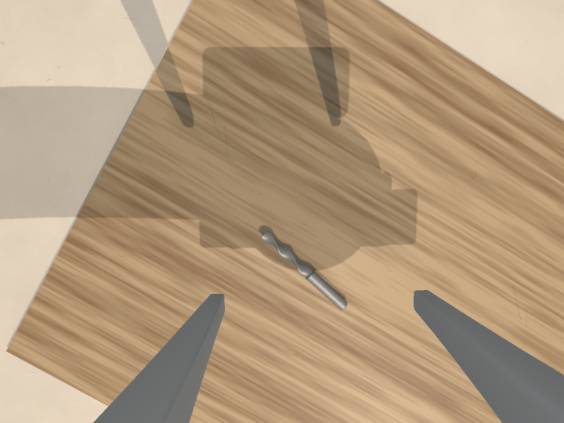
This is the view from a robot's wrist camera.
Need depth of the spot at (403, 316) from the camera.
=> 0.232 metres.
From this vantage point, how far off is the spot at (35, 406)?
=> 0.244 metres.
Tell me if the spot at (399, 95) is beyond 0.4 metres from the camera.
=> No.
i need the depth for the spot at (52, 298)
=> 0.232 metres.
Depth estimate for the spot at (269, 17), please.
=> 0.210 metres.
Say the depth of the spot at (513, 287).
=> 0.229 metres.
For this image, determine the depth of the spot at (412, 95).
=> 0.215 metres.
